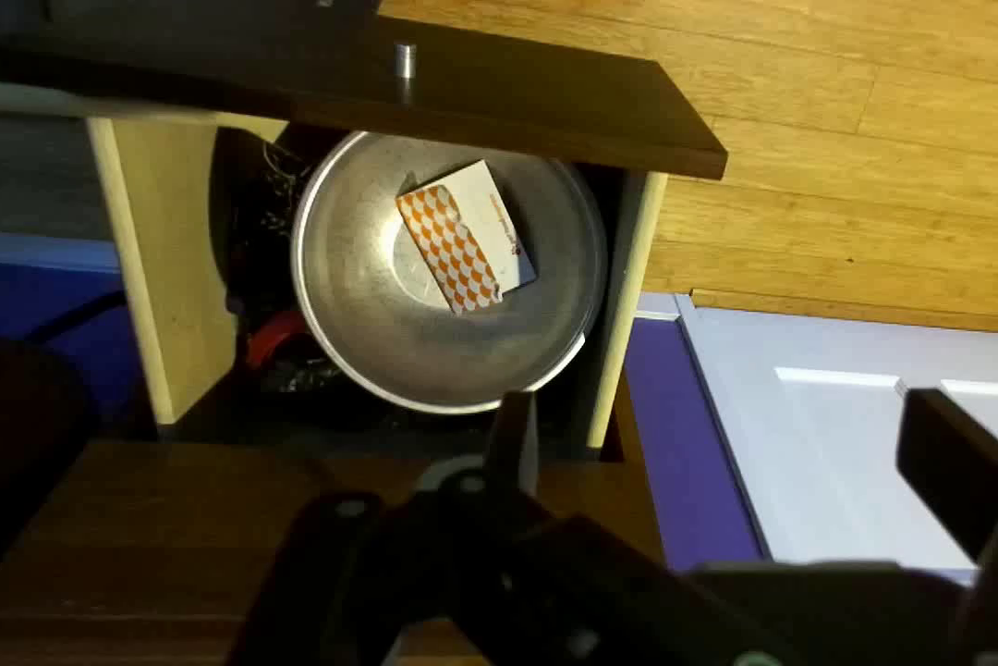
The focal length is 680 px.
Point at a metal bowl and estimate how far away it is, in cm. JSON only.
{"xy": [539, 343], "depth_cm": 47.3}
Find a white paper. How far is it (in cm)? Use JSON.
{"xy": [493, 226], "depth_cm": 48.2}
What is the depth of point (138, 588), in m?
0.342
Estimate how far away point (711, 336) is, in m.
1.460
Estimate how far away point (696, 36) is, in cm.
127.1
